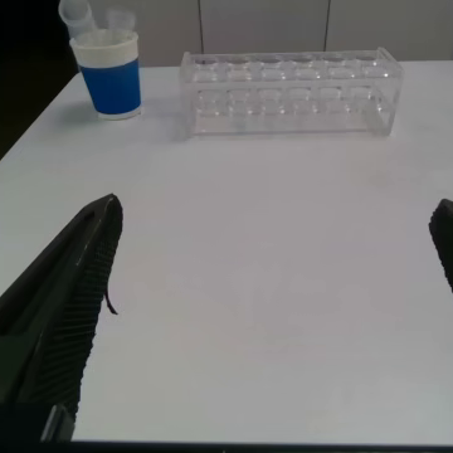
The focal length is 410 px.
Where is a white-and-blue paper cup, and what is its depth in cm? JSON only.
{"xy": [107, 61], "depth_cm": 46.0}
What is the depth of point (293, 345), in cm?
25.9
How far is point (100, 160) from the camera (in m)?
0.437
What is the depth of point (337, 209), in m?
0.363
